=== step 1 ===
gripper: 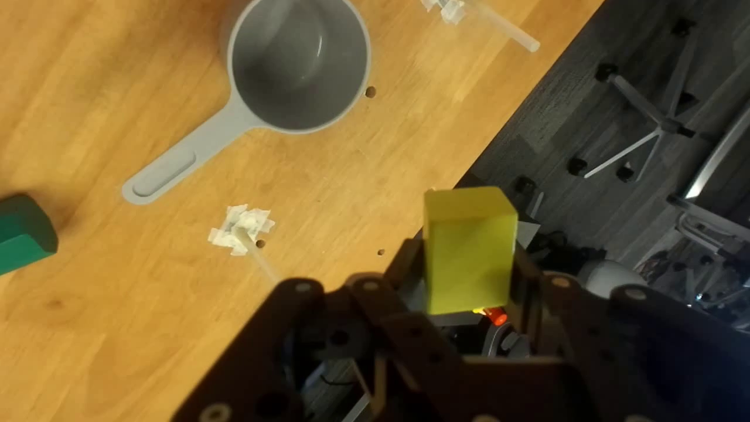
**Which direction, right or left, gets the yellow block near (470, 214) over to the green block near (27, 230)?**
left

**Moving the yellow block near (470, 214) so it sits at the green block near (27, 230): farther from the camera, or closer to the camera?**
farther

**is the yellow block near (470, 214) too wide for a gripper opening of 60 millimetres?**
No

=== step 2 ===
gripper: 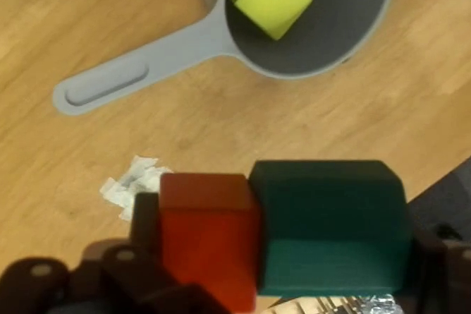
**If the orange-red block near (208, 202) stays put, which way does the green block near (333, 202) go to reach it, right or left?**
left

